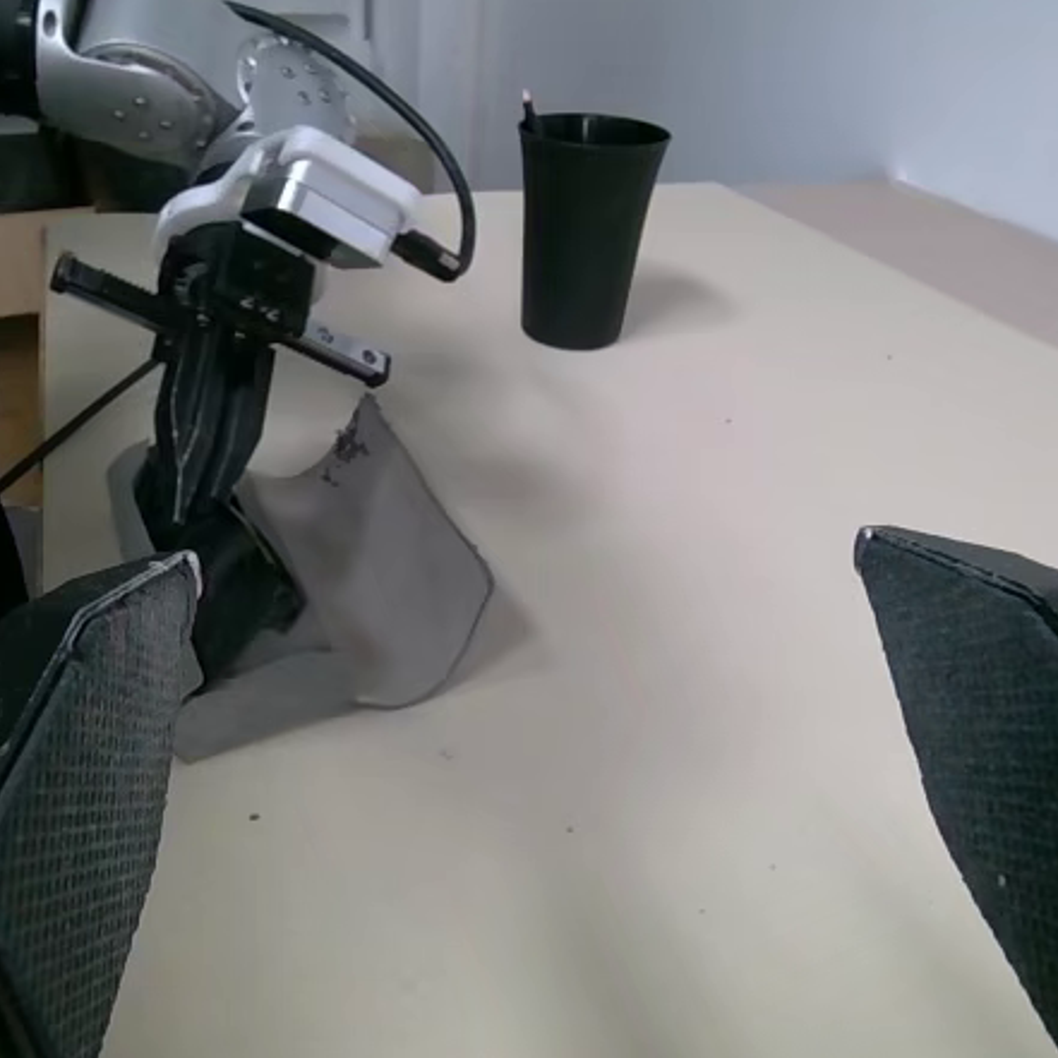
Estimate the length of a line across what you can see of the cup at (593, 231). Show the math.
Physical size ~ 6.2 cm
Edge pixels: (524, 231), (641, 231)
Apparent size = 641 - 524 = 117 px
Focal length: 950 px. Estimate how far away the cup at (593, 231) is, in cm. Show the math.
Distance = focal length * physical size / apparent size = 950 * 6.2 / 117 = 50.3 cm
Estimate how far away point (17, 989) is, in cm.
6.1
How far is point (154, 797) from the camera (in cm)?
8.6
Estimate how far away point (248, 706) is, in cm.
29.8
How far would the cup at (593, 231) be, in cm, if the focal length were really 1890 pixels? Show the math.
Distance = focal length * physical size / apparent size = 1890 * 6.2 / 117 = 100.2 cm
